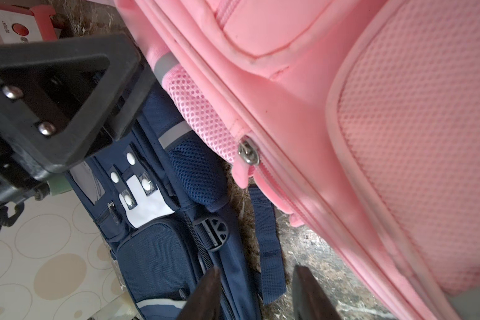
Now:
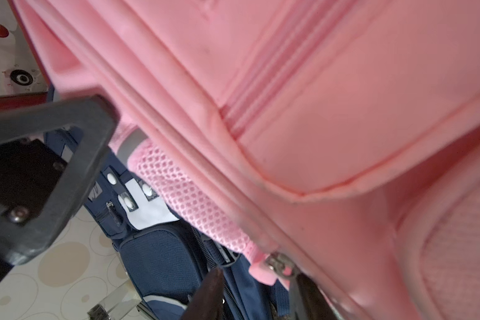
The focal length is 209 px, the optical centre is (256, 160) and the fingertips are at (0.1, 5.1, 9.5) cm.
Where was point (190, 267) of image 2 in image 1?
[183, 260]
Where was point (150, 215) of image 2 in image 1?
[147, 211]
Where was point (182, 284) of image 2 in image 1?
[174, 281]
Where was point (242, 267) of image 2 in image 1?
[228, 250]
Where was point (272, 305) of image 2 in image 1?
[260, 298]
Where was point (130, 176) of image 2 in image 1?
[131, 172]
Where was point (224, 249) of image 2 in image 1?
[212, 231]
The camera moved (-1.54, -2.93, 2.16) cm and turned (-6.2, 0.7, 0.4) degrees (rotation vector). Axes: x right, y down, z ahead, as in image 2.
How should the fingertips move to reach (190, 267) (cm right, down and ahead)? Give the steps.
In image 1: (183, 260)
Lens distortion: small
Corrected for the turn = (183, 260) rotated by (6.2, -0.7, -0.4) degrees = (184, 234)
Disparity in y = 234 - 267 = -33 px
Pixels from centre = 234 - 160 = 74 px
Depth = (focal length · move down - pixels from centre · move ahead) / disparity = (209 · (-2.93) - 74 · 2.16) / (-33) = (-612.37 - 159.84) / (-33) = -772.21 / (-33) = 23.4 cm
Right of the camera ≈ -7.3 cm
Down from the camera ≈ 11.2 cm
From the fingertips = (right, down, depth) - fingertips = (-7.3, 11.2, 23.4) - (0.1, 5.1, 9.5) = (-7.4, 6.1, 13.9) cm
If I closed now, would that point be between the fingertips? no
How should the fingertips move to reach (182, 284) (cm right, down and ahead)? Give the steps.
In image 1: (174, 281)
Lens distortion: small
Corrected for the turn = (174, 281) rotated by (6.2, -0.7, -0.4) degrees = (176, 253)
Disparity in y = 253 - 284 = -31 px
Pixels from centre = 253 - 160 = 93 px
Depth = (focal length · move down - pixels from centre · move ahead) / disparity = (209 · (-2.93) - 93 · 2.16) / (-31) = (-612.37 - 200.88) / (-31) = -813.25 / (-31) = 26.2 cm
Right of the camera ≈ -9.3 cm
Down from the camera ≈ 14.5 cm
From the fingertips = (right, down, depth) - fingertips = (-9.3, 14.5, 26.2) - (0.1, 5.1, 9.5) = (-9.4, 9.4, 16.7) cm
If I closed now, would that point be between the fingertips? no
